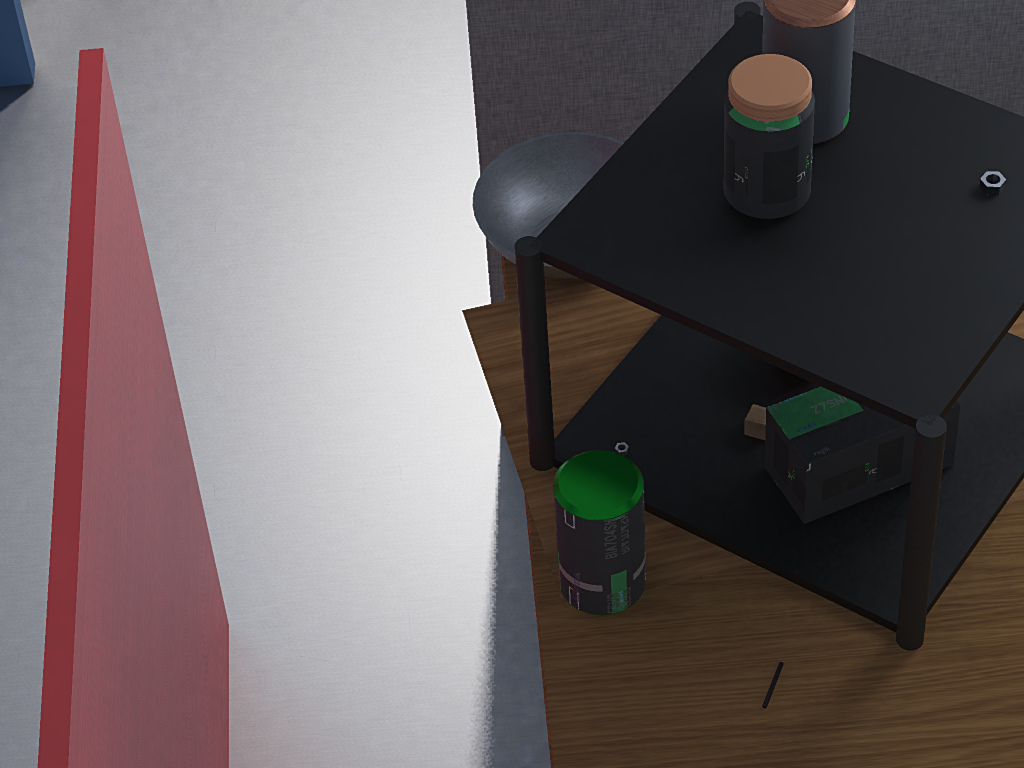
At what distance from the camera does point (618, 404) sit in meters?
2.122

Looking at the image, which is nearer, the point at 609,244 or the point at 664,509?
the point at 609,244

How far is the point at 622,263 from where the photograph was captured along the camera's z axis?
190.3 centimetres

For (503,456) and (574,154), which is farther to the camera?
(503,456)

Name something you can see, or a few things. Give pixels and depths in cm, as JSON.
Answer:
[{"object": "jar", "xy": [768, 136], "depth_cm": 185.8}, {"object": "can", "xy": [818, 51], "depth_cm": 190.3}]

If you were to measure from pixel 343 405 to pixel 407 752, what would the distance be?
47.8 centimetres

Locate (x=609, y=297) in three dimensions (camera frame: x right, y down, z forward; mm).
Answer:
(82, -73, 2216)

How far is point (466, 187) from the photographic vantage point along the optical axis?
3205 millimetres

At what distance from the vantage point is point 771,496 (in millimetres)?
2050

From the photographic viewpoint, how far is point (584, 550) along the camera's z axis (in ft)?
6.345

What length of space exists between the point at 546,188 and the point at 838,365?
525mm

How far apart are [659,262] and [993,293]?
0.780 ft

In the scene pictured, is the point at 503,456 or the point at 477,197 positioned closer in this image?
the point at 477,197

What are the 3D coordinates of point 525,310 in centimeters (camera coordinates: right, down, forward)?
(1.0, -5.4, 195.7)

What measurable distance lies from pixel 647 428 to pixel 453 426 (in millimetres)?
862

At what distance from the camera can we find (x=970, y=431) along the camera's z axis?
208.4 centimetres

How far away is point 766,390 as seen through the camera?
2.124 m

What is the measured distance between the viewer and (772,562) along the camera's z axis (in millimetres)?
2006
